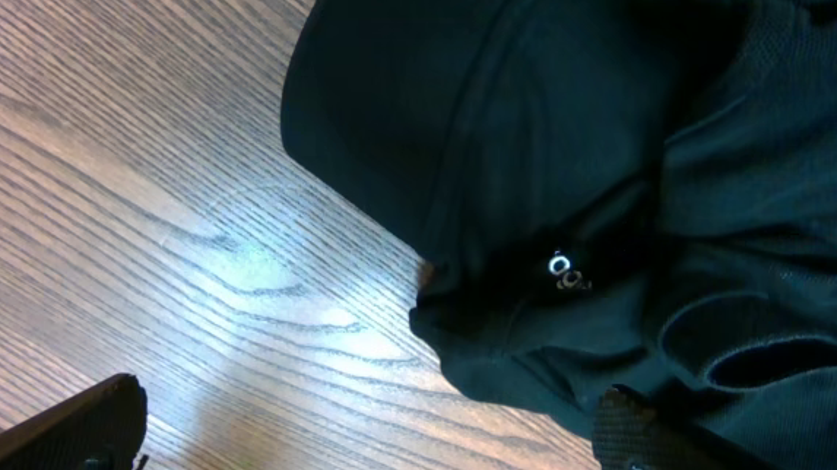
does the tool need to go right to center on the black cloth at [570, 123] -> yes
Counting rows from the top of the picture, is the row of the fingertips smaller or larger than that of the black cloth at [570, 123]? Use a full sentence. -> The row number is larger for the fingertips.
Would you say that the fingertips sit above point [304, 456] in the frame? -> Yes.
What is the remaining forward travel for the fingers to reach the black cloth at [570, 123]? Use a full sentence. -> The approach depth from the fingertips to the black cloth at [570, 123] is about 88 millimeters.
